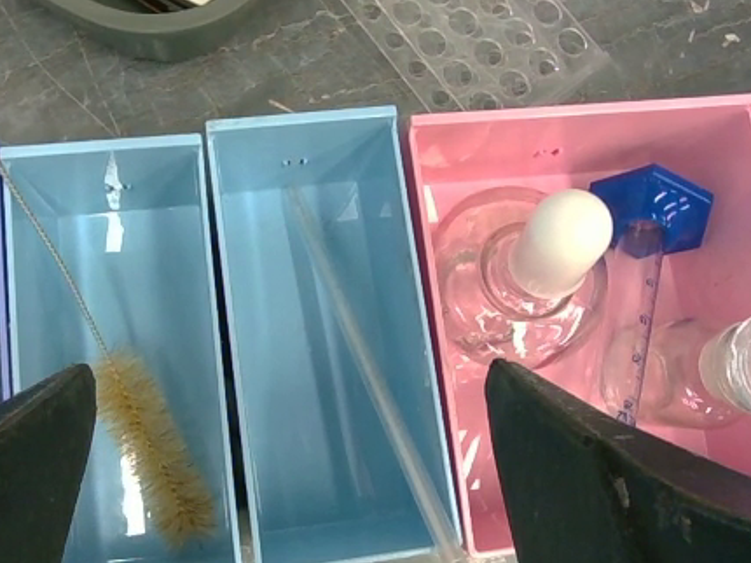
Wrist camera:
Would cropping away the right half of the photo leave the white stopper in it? no
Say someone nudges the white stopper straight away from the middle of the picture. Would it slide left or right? right
